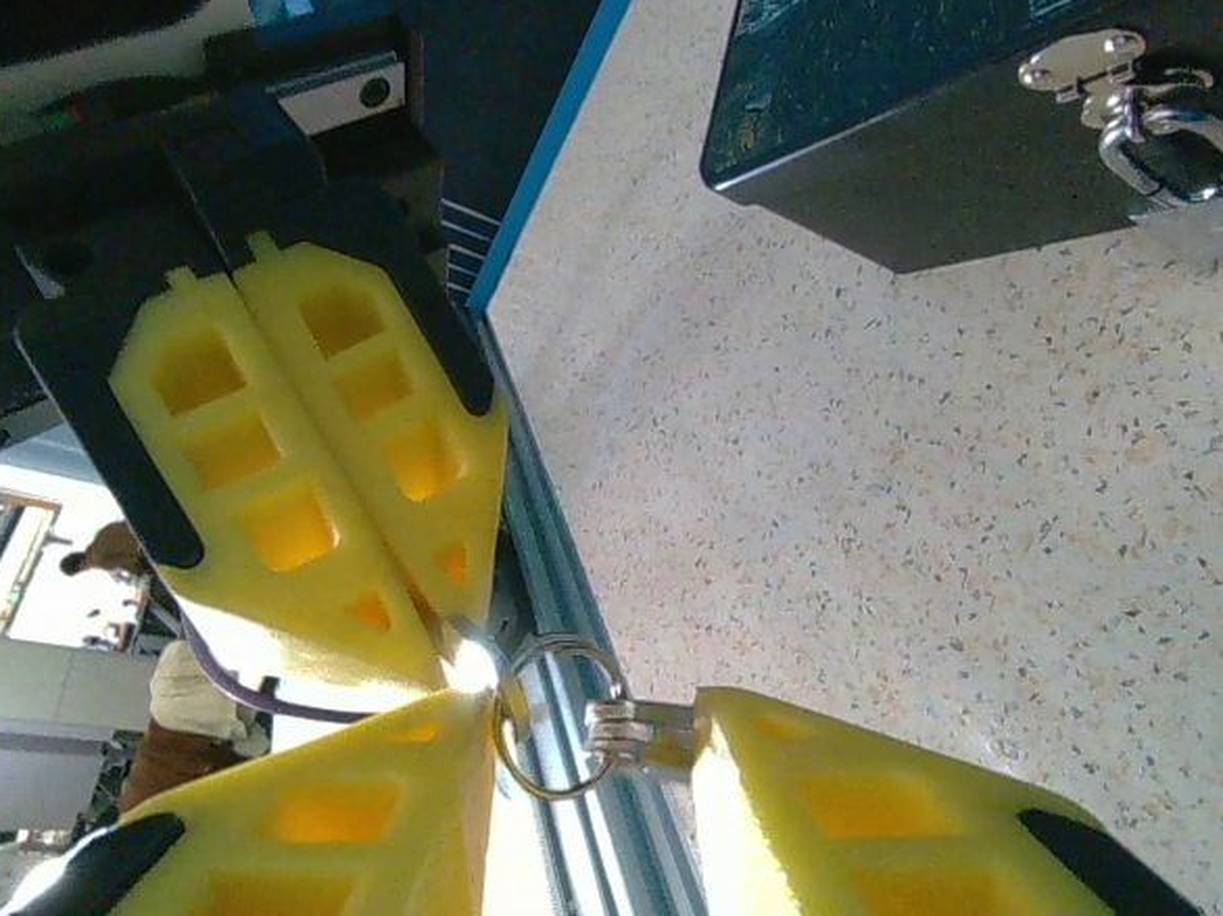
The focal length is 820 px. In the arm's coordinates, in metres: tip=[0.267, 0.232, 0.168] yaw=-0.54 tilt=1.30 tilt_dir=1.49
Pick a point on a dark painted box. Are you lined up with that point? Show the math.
Dark painted box: at (954, 103)
Spot straight below the gripper: (647, 734)
Gap right in the image: about 0.031 m
Gap up in the image: about 0.137 m
Image right, in the arm's axes = (cos(yaw), sin(yaw)) = (cos(-0.54), sin(-0.54)) = (0.858, -0.514)
Image up, in the arm's axes = (-sin(yaw), cos(yaw)) = (0.514, 0.858)
Move = gap right * image right + gap up * image up = 0.031 * (0.858, -0.514) + 0.137 * (0.514, 0.858) = (0.097, 0.102) m
New position = tip + move = (0.267, 0.232) + (0.097, 0.102) = (0.364, 0.334) m
Length of the move = sqrt(0.097^2 + 0.102^2) = 0.141 m
Lined up (within 0.02 m)? 0.141 >= 0.02, so no
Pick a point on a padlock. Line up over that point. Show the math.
Padlock: at (1163, 134)
Spot straight below the gripper: (647, 734)
Gap right in the image: about 0.054 m
Gap up in the image: about 0.121 m
Image right, in the arm's axes = (cos(yaw), sin(yaw)) = (cos(-0.54), sin(-0.54)) = (0.858, -0.514)
Image up, in the arm's axes = (-sin(yaw), cos(yaw)) = (0.514, 0.858)
Move = gap right * image right + gap up * image up = 0.054 * (0.858, -0.514) + 0.121 * (0.514, 0.858) = (0.109, 0.076) m
New position = tip + move = (0.267, 0.232) + (0.109, 0.076) = (0.376, 0.308) m
Length of the move = sqrt(0.109^2 + 0.076^2) = 0.133 m
Lined up before moving (within 0.02 m)? 0.133 >= 0.02, so no
